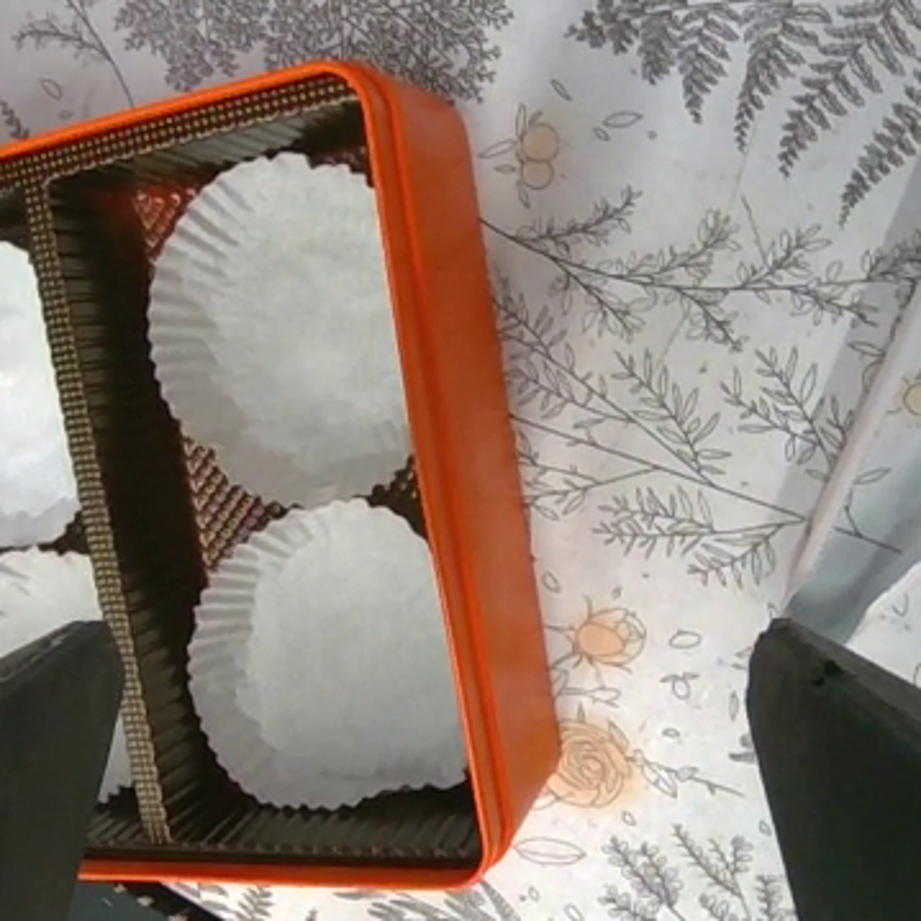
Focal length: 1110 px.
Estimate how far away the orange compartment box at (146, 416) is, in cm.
28.7
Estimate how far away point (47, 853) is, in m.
0.124
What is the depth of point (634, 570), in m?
0.303
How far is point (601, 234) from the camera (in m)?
0.288
